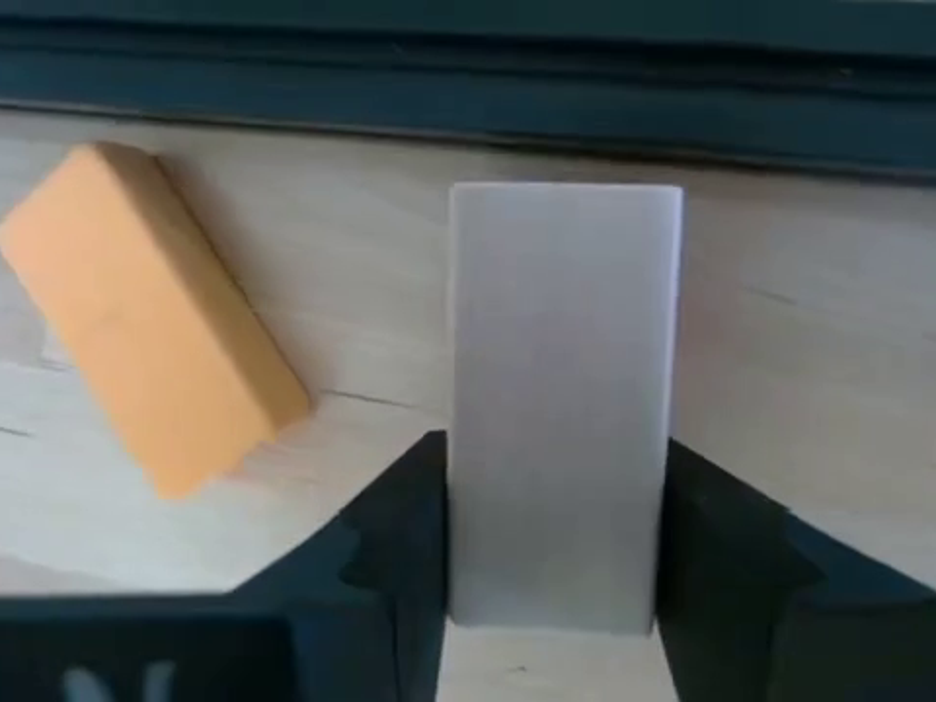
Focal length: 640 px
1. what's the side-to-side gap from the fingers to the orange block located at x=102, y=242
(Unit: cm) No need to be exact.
8 cm left
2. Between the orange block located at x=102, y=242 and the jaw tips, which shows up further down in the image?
the jaw tips
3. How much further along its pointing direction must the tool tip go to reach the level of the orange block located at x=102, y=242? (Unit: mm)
10 mm
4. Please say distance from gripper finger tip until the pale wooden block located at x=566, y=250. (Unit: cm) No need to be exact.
5 cm
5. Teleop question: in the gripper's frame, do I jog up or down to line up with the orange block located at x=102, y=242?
up
